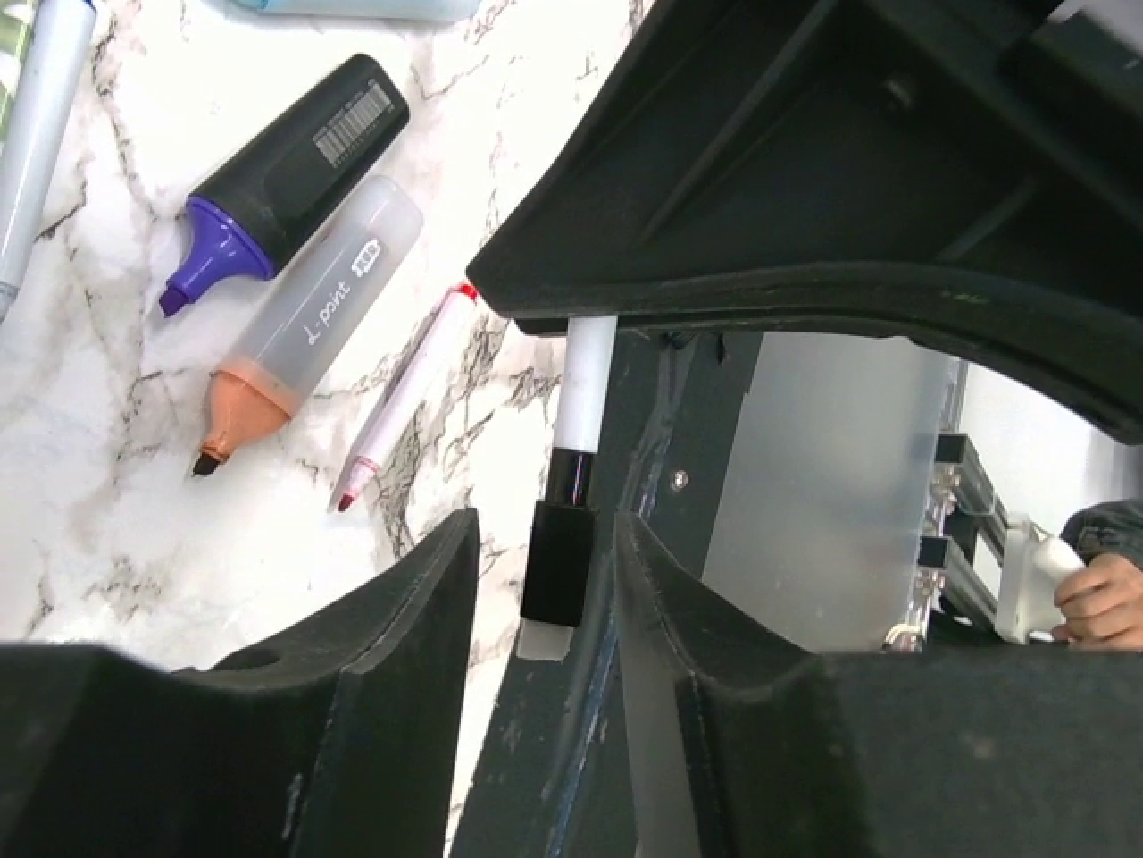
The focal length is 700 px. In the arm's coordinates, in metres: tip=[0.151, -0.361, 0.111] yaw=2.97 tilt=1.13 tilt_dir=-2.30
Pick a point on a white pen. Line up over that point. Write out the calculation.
White pen: at (375, 445)
Going straight down, the gripper lands at: (323, 500)
Error right in the image ≈ 0.014 m
Error up in the image ≈ 0.017 m
Image right, in the arm's axes = (cos(yaw), sin(yaw)) = (cos(2.97), sin(2.97)) = (-0.985, 0.171)
Image up, in the arm's axes = (-sin(yaw), cos(yaw)) = (-0.171, -0.985)
Move = error right * image right + error up * image up = 0.014 * (-0.985, 0.171) + 0.017 * (-0.171, -0.985) = (-0.017, -0.014) m
Target = tip + move = (0.151, -0.361) + (-0.017, -0.014) = (0.134, -0.375) m
Length of the move = sqrt((-0.017)^2 + (-0.014)^2) = 0.022 m
Lined up to begin with (within 0.02 m)? 0.022 >= 0.02, so no
